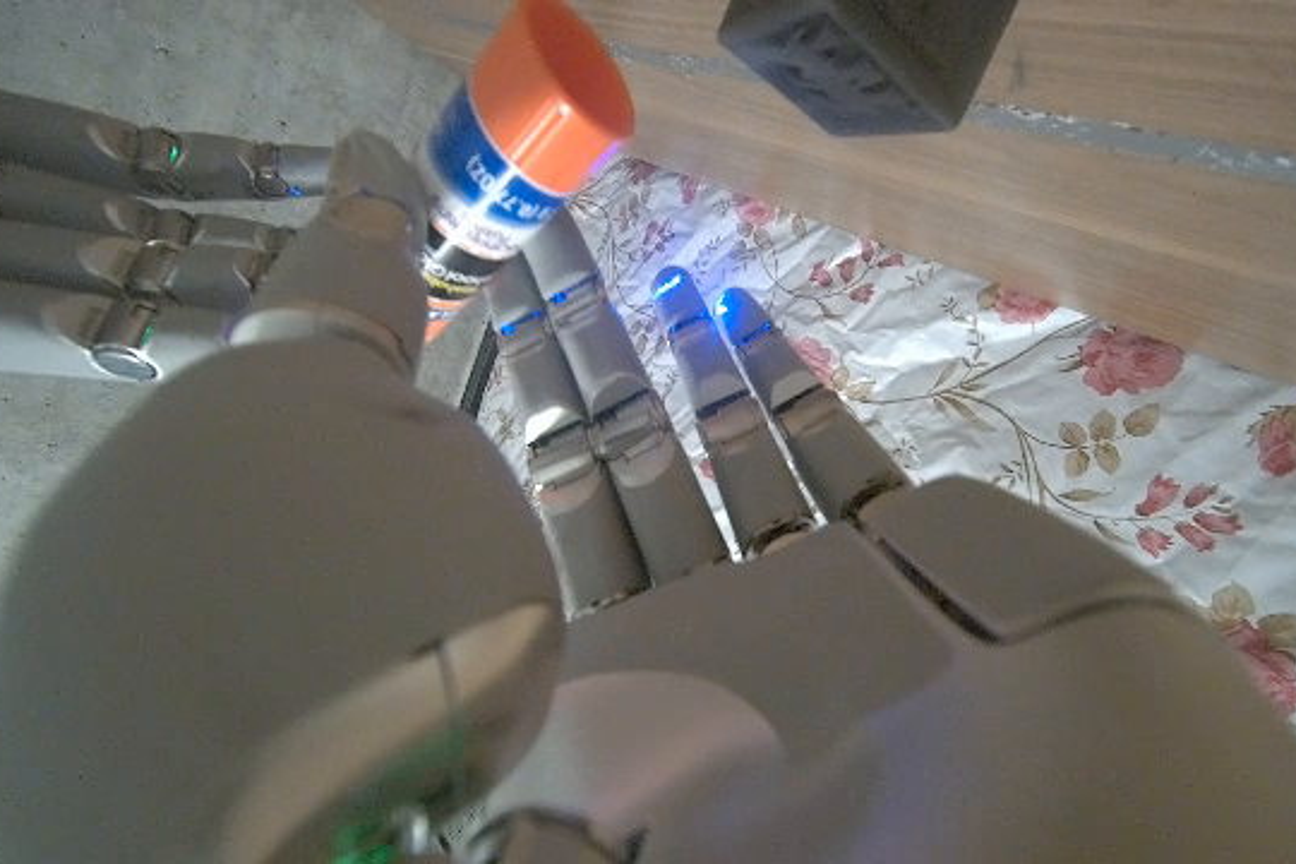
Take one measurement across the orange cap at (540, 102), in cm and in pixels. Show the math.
Actual span ~ 2.6 cm
Endpoints: (497, 146), (600, 43)
Span in pixels = sqrt((600 - 497)**2 + (146 - 43)**2) = 146 px
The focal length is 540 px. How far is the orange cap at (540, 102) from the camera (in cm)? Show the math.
Depth = focal length * actual span / span in pixels = 540 * 2.6 / 146 = 9.6 cm
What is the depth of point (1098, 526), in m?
0.399
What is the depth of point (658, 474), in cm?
10.8
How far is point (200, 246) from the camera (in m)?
0.165
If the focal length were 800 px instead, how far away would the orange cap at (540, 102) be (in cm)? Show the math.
Depth = focal length * actual span / span in pixels = 800 * 2.6 / 146 = 14.2 cm
